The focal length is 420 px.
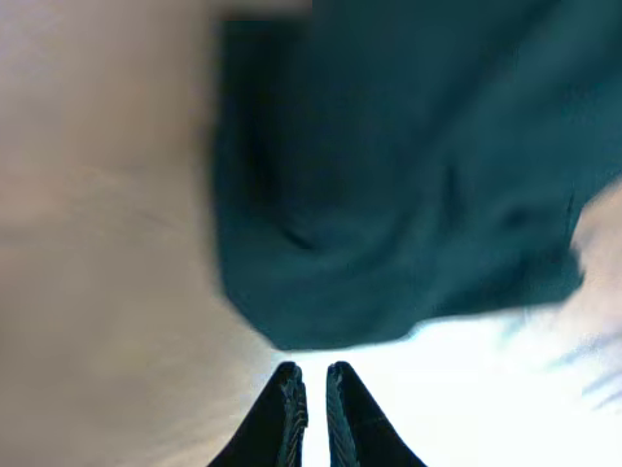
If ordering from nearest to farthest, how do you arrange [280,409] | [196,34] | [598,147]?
[280,409] < [598,147] < [196,34]

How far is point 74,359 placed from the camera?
0.275 meters

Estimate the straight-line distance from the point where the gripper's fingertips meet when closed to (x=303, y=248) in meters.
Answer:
0.150

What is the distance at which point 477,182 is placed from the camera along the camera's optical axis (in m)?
0.246

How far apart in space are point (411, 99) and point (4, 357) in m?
0.311

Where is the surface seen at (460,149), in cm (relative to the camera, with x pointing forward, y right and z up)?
(24.5, 8.8, 4.9)

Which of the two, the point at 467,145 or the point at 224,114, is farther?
the point at 224,114

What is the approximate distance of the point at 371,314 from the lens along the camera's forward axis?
0.251 metres

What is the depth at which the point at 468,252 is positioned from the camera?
0.812 ft

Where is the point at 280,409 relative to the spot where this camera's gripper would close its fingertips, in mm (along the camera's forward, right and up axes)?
(-24, -5, 4)

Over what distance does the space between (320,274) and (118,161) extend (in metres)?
0.151

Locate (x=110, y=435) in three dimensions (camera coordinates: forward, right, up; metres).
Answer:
(0.272, -0.130, -0.131)

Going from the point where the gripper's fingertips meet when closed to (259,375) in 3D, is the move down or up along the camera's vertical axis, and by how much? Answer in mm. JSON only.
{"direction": "down", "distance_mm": 55}

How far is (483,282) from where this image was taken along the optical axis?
0.823 ft

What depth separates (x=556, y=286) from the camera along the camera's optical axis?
9.82 inches

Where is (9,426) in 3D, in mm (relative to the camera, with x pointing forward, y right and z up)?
(278, -199, -127)

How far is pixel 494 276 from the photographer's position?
251mm

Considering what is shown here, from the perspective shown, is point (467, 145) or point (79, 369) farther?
point (79, 369)

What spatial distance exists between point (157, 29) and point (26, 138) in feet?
0.370

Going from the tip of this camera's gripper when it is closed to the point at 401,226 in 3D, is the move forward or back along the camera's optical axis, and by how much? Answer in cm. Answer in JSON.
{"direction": "forward", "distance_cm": 14.3}

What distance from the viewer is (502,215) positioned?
246mm

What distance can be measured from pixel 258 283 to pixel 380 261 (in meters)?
0.072

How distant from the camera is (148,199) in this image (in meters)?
0.272

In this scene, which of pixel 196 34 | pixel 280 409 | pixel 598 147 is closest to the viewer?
pixel 280 409

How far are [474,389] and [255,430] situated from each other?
0.229 metres

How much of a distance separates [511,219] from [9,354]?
0.331 meters

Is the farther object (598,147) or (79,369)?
(79,369)
